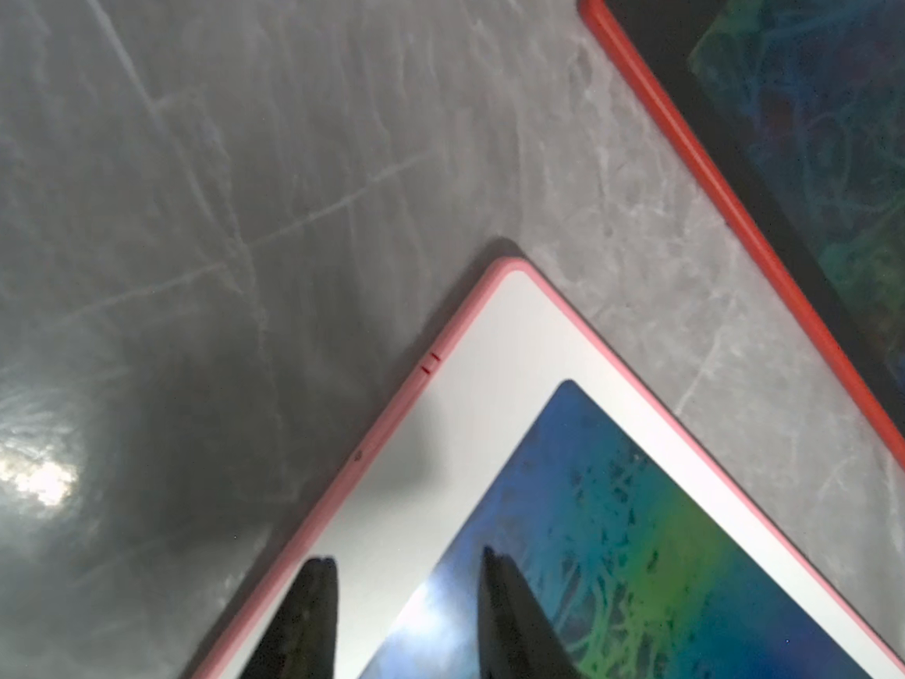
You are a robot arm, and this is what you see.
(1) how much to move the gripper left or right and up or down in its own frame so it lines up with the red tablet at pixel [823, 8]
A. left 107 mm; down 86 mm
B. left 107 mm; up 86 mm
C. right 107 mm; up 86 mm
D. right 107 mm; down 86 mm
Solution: C.
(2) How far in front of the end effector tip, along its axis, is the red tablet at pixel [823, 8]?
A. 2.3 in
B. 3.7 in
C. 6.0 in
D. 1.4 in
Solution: B.
